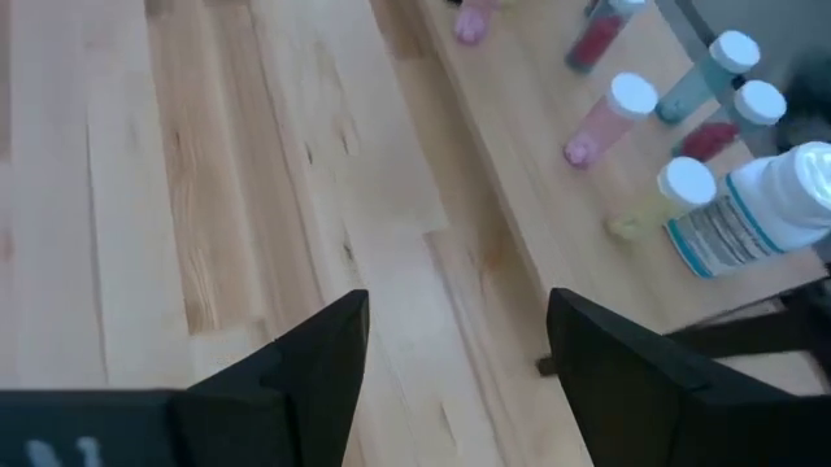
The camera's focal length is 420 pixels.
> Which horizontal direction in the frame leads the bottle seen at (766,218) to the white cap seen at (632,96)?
left
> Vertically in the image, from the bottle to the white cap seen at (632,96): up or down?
up
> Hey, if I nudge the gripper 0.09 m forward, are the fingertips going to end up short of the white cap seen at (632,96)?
yes
